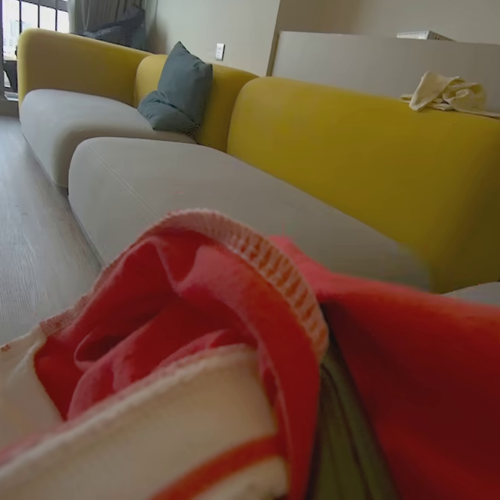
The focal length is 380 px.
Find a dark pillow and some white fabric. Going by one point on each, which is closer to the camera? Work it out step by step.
Dark pillow: at (174, 104), depth: about 155.9 cm
White fabric: at (65, 118), depth: about 141.6 cm
Comparison: 141.6 < 155.9
Closer: white fabric
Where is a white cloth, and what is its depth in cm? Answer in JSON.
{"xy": [443, 93], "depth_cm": 95.1}
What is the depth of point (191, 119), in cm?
154.4
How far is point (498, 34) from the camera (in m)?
1.26
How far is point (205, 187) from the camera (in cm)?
90.5
